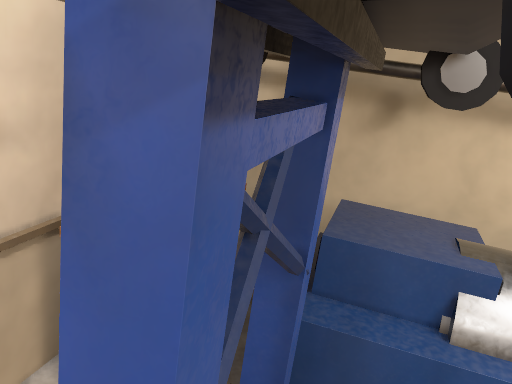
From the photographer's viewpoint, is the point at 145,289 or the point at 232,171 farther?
the point at 232,171

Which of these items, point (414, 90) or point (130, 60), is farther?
point (414, 90)

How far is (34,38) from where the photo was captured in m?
2.432

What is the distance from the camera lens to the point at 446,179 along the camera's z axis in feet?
12.454

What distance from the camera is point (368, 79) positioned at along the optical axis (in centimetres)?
380.9

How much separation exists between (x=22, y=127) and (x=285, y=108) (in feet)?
5.951

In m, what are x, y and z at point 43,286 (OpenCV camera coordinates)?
(-1.387, 0.617, 2.865)

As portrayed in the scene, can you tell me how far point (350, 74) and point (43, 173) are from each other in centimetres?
258.9

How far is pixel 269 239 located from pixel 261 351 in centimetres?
101.1

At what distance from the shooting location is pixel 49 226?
2768 millimetres

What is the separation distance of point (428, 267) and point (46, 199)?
7.880 ft

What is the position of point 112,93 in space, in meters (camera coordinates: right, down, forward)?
(-0.214, -0.147, 0.654)

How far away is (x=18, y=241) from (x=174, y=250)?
7.400ft

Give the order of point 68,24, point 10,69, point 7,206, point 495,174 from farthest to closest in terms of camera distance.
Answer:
point 495,174
point 7,206
point 10,69
point 68,24

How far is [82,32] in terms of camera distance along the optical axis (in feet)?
2.121

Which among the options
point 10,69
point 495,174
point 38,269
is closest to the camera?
point 10,69

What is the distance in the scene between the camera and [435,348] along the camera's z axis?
2.483 meters

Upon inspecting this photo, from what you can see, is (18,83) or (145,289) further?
(18,83)

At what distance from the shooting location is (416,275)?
265.6 centimetres

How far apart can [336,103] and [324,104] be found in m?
0.088

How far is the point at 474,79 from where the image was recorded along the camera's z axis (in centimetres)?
222.1

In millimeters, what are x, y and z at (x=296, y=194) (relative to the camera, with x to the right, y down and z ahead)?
(191, 12, 2071)

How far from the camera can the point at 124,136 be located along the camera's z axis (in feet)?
2.179
